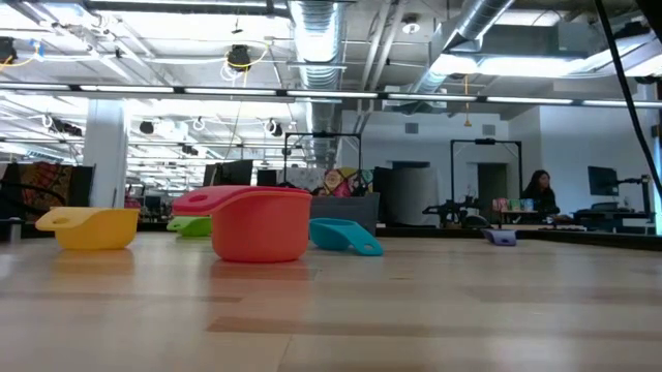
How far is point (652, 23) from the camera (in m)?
0.333
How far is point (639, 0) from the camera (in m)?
0.326
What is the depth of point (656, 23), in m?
0.331
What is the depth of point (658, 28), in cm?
33.3
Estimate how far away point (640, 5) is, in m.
0.329
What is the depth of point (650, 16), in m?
0.330
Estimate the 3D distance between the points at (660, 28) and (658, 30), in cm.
0.2
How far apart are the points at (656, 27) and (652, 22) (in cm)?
0.7
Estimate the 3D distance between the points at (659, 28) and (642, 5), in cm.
2.9
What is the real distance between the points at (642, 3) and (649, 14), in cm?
1.3
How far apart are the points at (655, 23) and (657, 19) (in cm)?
0.4
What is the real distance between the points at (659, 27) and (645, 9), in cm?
2.3
